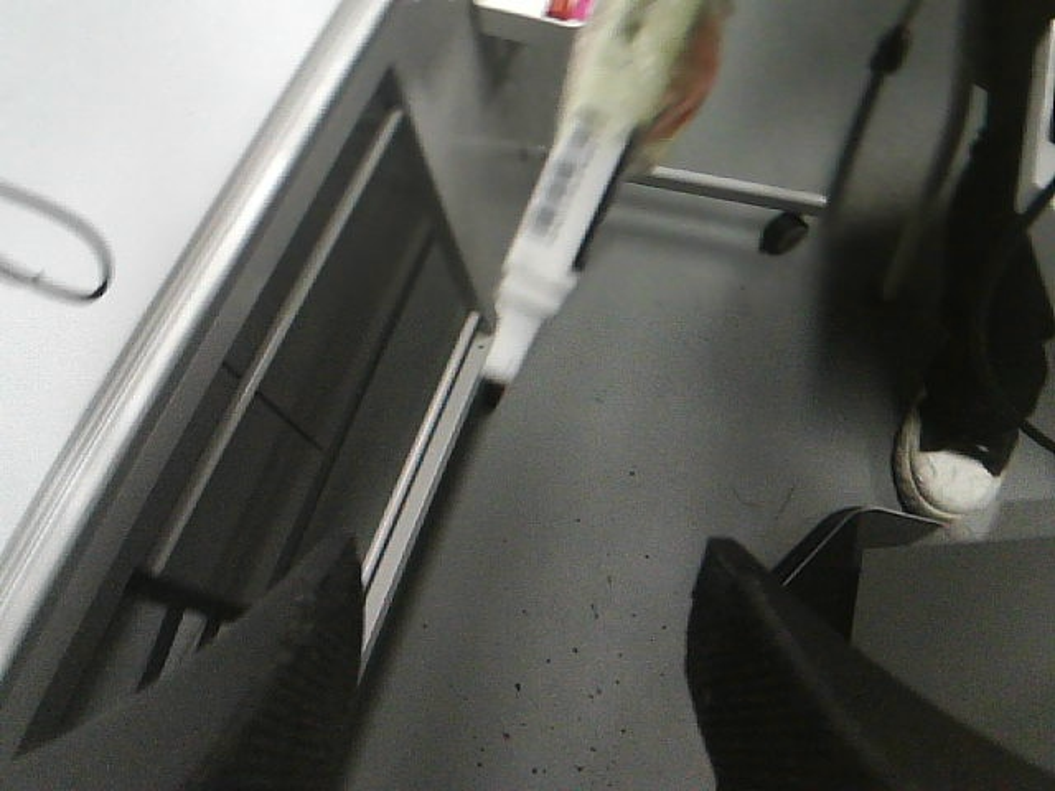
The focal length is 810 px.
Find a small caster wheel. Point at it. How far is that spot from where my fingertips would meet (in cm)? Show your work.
Where the fingertips would meet: pixel (525, 593), depth ≈ 11.6 cm
Small caster wheel: pixel (785, 229), depth ≈ 114.9 cm
Ahead = object depth - fingertip depth = 114.9 - 11.6 = 103.3 cm
Right of the fingertips ≈ 36.2 cm
Down from the fingertips ≈ -22.0 cm
Distance = sqrt(ahead^2 + right^2 + down^2) = sqrt(103.3^2 + 36.2^2 + (-22.0)^2) = 111.6 cm
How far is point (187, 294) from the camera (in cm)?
31.8
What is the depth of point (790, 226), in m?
1.141
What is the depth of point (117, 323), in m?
0.303
